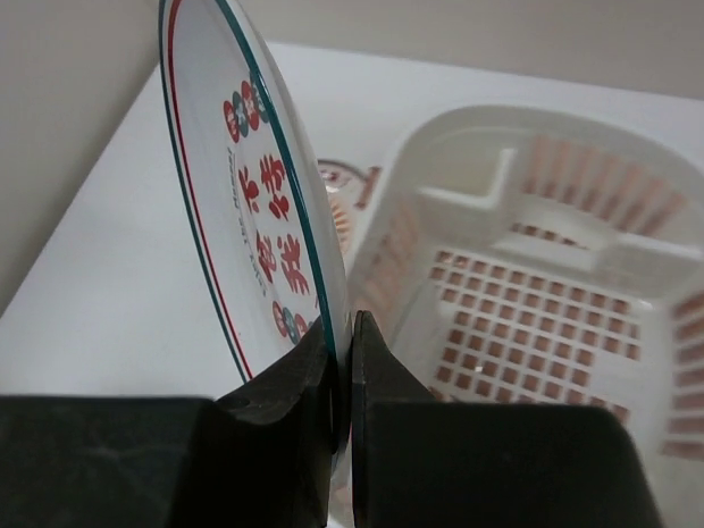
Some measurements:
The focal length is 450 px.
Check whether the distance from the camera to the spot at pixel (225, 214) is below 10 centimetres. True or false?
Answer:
False.
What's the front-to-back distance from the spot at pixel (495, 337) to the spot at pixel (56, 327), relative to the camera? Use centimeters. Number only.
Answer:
16.4
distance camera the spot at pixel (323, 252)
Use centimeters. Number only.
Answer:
11.4
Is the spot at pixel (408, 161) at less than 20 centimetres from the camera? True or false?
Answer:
False.
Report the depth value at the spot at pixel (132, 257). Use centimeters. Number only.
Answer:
65.7
